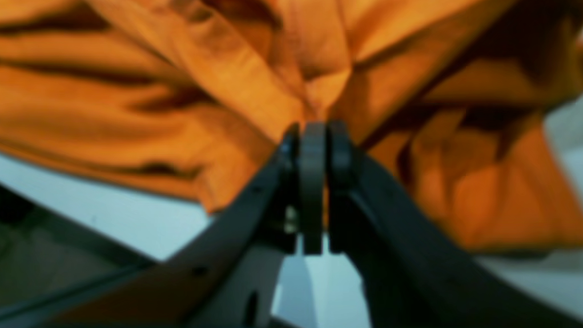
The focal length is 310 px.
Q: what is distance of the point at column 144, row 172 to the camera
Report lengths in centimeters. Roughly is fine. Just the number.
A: 21
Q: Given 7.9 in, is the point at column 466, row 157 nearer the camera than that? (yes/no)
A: yes
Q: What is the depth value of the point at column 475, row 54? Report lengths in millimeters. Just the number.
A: 143
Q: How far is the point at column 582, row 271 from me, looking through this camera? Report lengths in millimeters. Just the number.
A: 140
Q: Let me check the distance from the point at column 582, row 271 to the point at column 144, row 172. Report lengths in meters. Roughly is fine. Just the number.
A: 0.25
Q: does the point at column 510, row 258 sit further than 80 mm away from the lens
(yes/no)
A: yes
